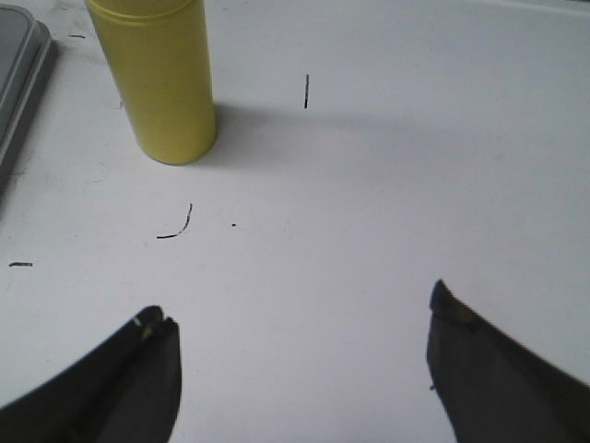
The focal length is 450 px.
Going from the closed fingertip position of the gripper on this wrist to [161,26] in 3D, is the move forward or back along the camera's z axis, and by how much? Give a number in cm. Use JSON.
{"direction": "forward", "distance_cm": 12.8}

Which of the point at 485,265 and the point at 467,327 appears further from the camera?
the point at 485,265

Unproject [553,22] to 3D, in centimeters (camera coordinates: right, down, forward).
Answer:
(27.4, -19.7, 48.0)

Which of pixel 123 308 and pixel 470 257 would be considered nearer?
pixel 123 308

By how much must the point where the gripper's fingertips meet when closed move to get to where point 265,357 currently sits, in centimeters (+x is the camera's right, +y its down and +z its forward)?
(-2.1, 6.6, 18.9)

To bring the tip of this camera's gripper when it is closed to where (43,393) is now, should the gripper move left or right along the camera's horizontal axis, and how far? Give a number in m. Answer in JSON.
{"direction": "left", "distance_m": 0.044}

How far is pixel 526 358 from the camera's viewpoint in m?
0.083

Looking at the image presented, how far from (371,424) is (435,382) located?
20.6 cm

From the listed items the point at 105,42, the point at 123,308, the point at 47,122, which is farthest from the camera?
the point at 47,122

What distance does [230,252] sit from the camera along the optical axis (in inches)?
13.23

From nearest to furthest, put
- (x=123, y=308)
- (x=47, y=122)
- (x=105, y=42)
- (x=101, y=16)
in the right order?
(x=101, y=16)
(x=105, y=42)
(x=123, y=308)
(x=47, y=122)

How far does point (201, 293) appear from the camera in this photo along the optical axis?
0.321 m

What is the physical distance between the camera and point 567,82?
1.455 feet

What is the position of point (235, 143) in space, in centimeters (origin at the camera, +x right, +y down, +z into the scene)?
(-4.7, -5.6, 37.8)

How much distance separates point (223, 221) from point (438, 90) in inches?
9.30

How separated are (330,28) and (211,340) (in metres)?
0.314

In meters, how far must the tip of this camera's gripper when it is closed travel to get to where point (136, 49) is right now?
0.205

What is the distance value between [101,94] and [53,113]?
0.041 metres

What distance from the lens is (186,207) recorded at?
349mm

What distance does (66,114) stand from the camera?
0.373 meters

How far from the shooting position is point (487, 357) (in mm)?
84

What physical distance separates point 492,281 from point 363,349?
0.114 metres

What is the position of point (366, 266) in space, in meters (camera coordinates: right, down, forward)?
(0.056, 0.042, 0.341)

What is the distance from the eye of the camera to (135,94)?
11.46 inches

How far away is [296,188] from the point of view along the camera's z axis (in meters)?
0.365

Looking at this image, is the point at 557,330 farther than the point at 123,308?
Yes

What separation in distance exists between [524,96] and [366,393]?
12.26 inches
